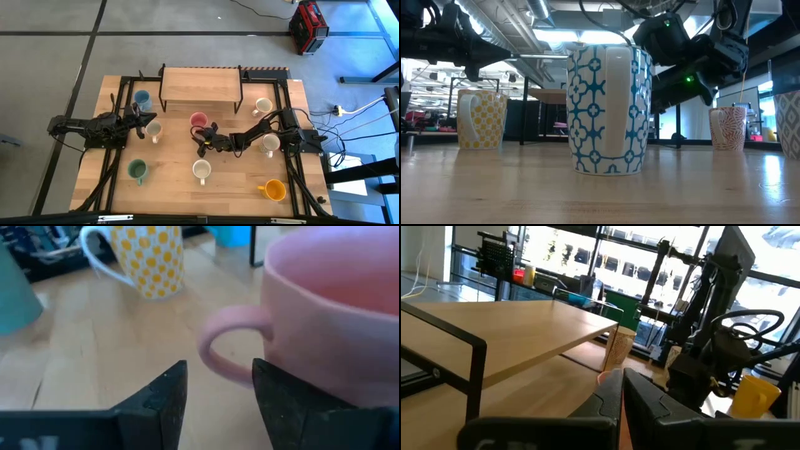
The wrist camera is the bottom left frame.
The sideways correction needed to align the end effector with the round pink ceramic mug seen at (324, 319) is 1.2in to the right.
